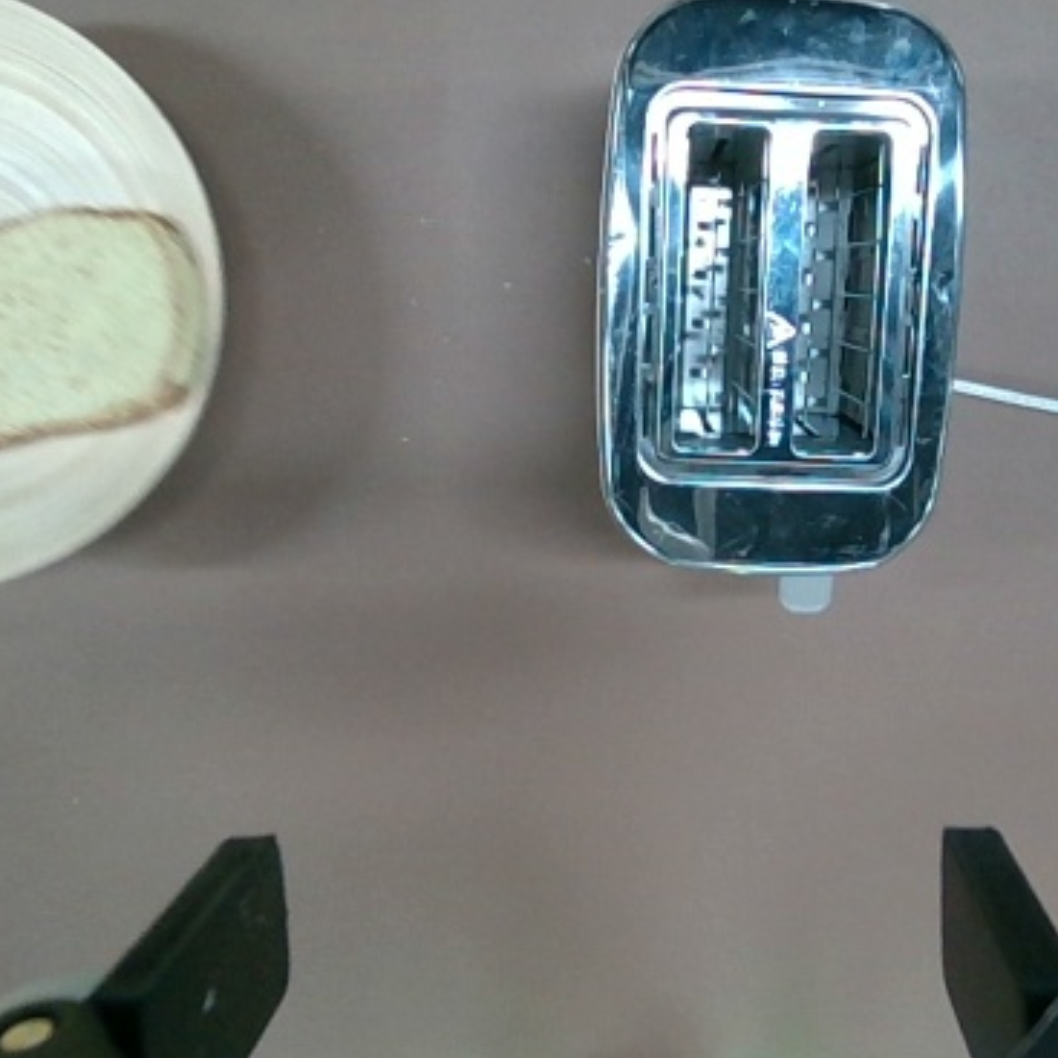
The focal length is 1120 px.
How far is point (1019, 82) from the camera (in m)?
0.642
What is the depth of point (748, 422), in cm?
49.7
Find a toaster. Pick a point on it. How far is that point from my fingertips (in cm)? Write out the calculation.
Where the fingertips would meet: pixel (614, 851), depth ≈ 16.4 cm
Toaster: pixel (782, 309), depth ≈ 47.8 cm
Ahead = object depth - fingertip depth = 47.8 - 16.4 = 31.4 cm
Right of the fingertips ≈ 5.1 cm
Down from the fingertips ≈ -11.8 cm
Straight-line distance = sqrt(ahead^2 + right^2 + down^2) = sqrt(31.4^2 + 5.1^2 + (-11.8)^2) = 33.9 cm
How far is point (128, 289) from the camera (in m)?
0.623
